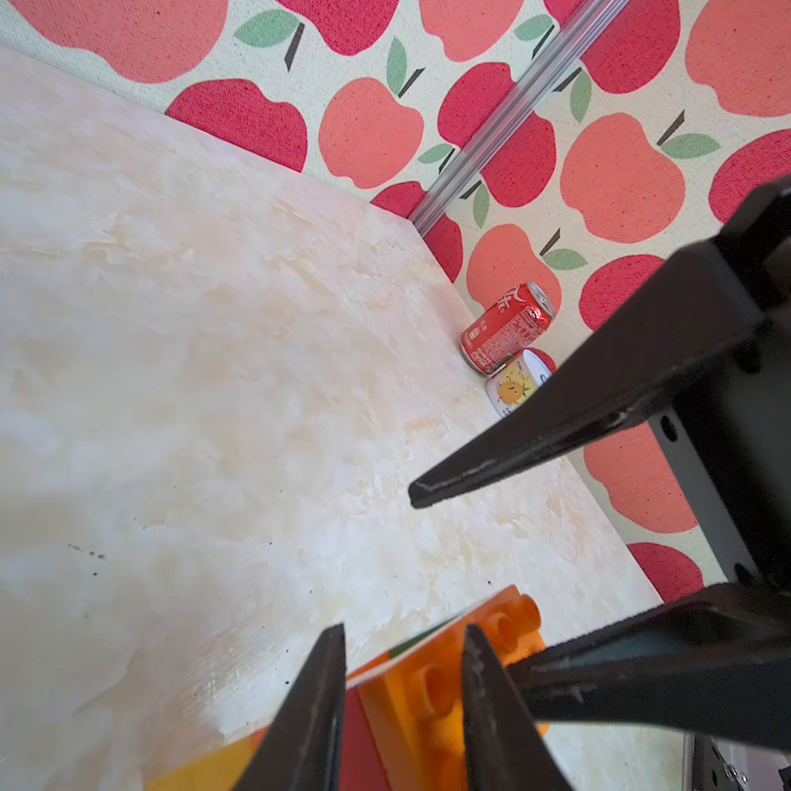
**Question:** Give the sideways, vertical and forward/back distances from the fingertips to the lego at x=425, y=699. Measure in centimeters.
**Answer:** 0.4 centimeters right, then 0.2 centimeters down, then 1.0 centimeters back

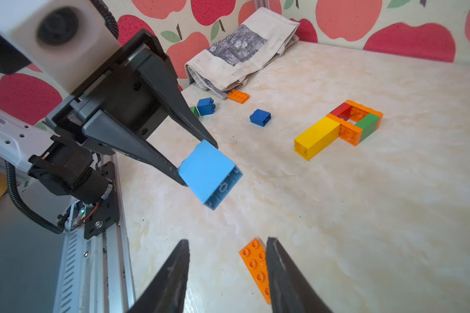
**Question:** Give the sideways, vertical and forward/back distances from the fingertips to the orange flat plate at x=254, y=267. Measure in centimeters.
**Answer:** 3.7 centimeters right, then 15.0 centimeters down, then 8.3 centimeters forward

